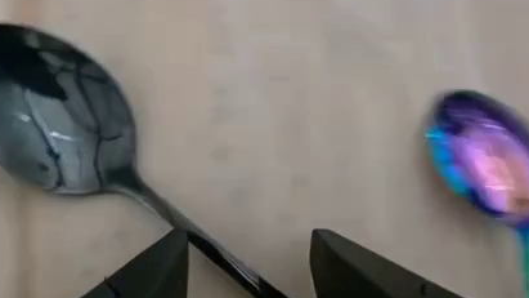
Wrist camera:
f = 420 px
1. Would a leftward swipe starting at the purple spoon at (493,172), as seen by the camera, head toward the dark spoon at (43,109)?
yes
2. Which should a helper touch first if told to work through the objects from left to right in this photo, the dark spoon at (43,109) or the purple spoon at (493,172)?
the dark spoon
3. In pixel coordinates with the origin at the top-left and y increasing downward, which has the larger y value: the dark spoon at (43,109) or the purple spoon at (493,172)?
the purple spoon
